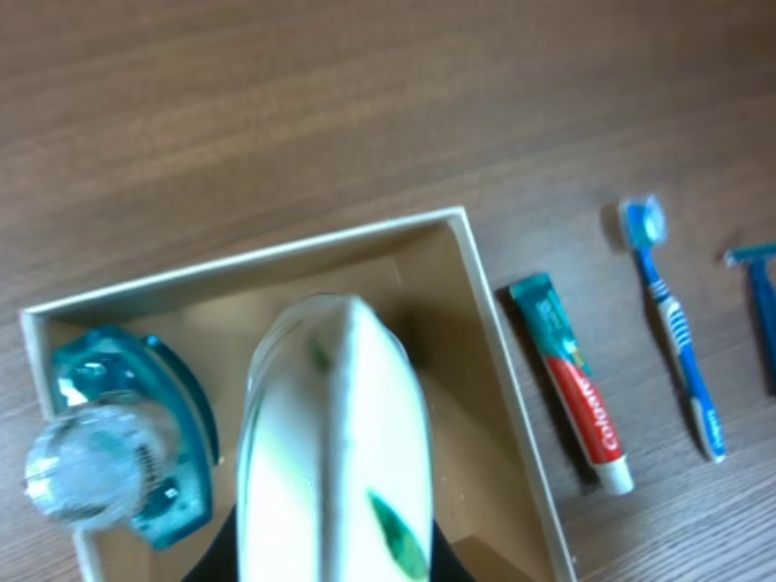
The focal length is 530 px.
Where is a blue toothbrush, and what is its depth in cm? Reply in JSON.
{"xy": [642, 215], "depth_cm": 34.4}
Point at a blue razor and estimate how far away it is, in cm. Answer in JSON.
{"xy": [752, 256], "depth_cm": 37.2}
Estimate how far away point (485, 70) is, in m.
0.357
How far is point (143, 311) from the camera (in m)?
0.278
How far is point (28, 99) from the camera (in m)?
0.303
